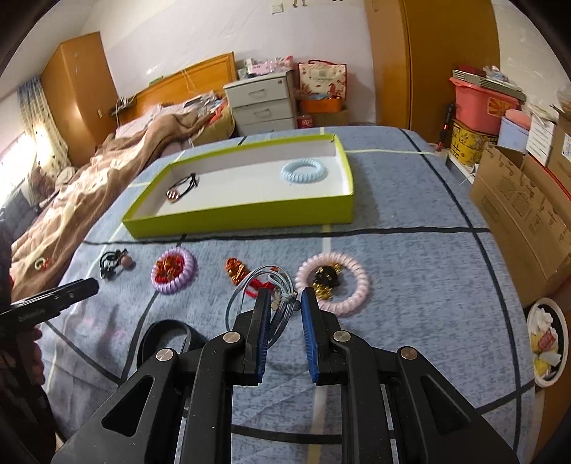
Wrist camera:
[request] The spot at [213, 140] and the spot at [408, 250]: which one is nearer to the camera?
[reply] the spot at [408, 250]
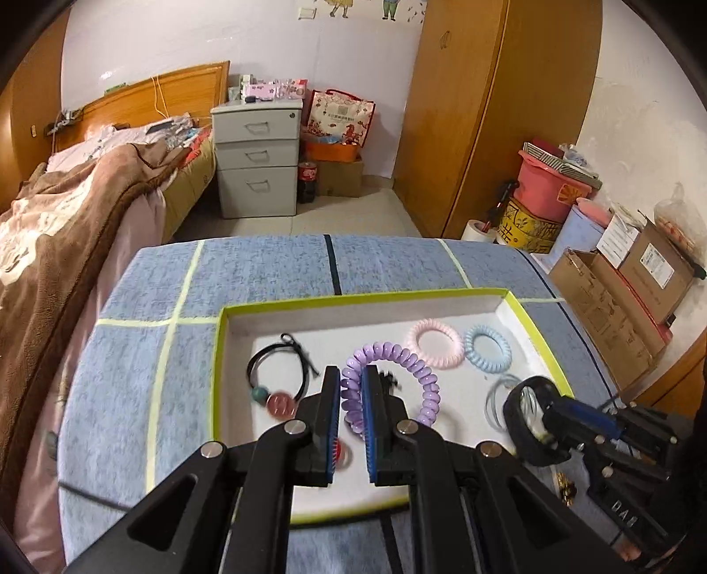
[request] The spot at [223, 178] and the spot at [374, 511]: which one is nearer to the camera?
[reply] the spot at [374, 511]
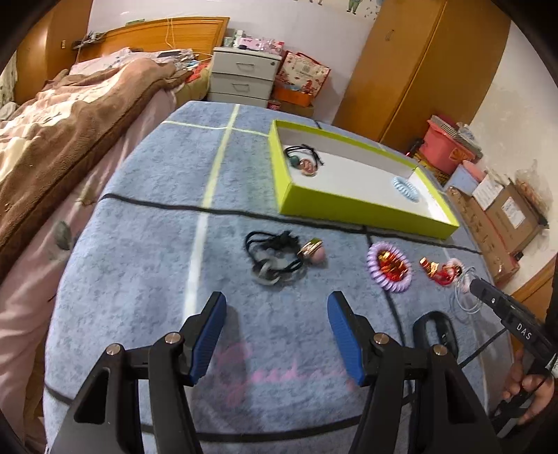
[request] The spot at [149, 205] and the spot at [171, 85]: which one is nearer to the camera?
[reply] the spot at [149, 205]
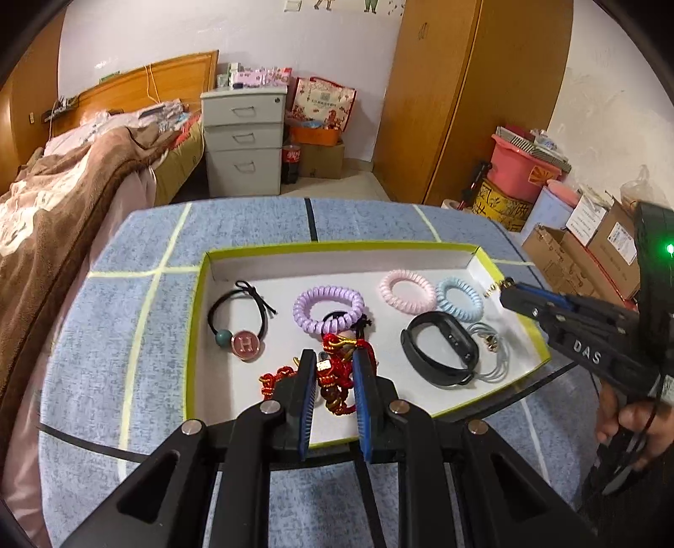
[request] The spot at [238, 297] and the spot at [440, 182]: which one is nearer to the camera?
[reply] the spot at [238, 297]
